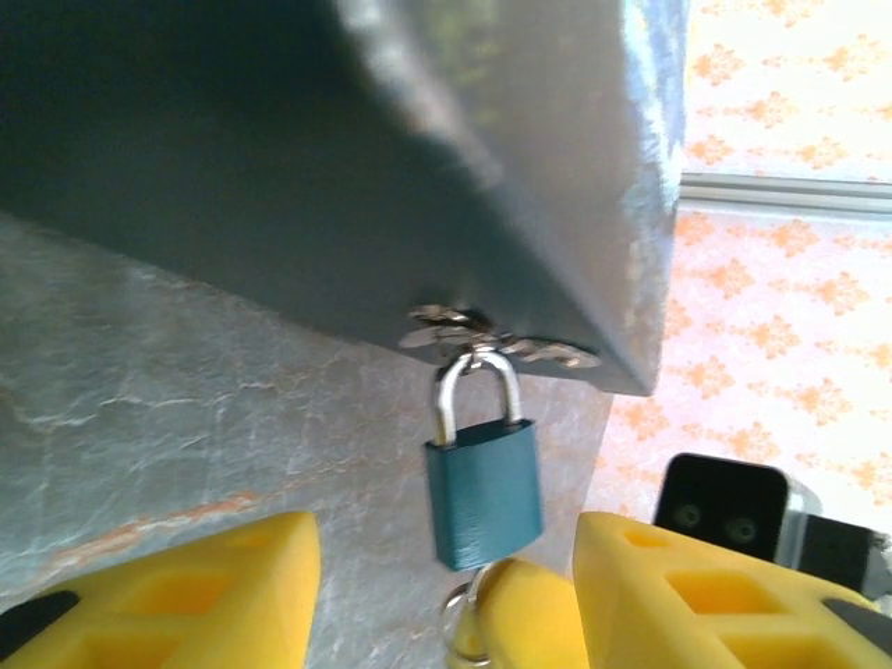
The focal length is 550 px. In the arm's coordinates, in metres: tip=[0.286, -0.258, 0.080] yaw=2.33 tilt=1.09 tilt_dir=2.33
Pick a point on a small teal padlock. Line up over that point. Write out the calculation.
Small teal padlock: pixel (481, 466)
Where the gripper would land: (176, 432)
Error right in the picture ≈ 0.015 m
Error up in the picture ≈ 0.004 m
Picture right, in the arm's axes = (cos(yaw), sin(yaw)) = (cos(2.33), sin(2.33)) = (-0.688, 0.725)
Picture up, in the arm's axes = (-sin(yaw), cos(yaw)) = (-0.725, -0.688)
Move = error right × picture right + error up × picture up = 0.015 × (-0.688, 0.725) + 0.004 × (-0.725, -0.688) = (-0.013, 0.008) m
Target = tip + move = (0.286, -0.258) + (-0.013, 0.008) = (0.273, -0.250) m
Distance to move = √((-0.013)² + 0.008²) = 0.015 m
Lined up before moving (within 0.02 m)? 0.015 < 0.02, so yes
